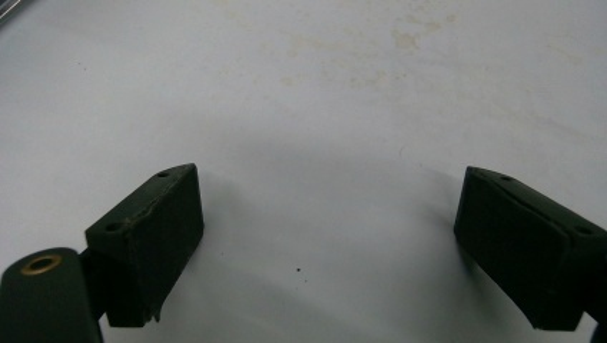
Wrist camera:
Question: From where this photo was taken, how far away is the spot at pixel x=382, y=97 in metres? No need to be exact.
Answer: 0.13 m

Question: From where this photo was taken, how far away is the spot at pixel x=36, y=76 in metres? No need to be exact.
Answer: 0.13 m

Question: From where this photo was taken, how far away is the spot at pixel x=20, y=133 in metres? No need to be exact.
Answer: 0.12 m

Question: From where this photo was taken, how far away is the spot at pixel x=80, y=106 in metres? No need to be exact.
Answer: 0.12 m

Question: From where this photo was taken, how far away is the spot at pixel x=205, y=83 in metres? No need to be exact.
Answer: 0.13 m

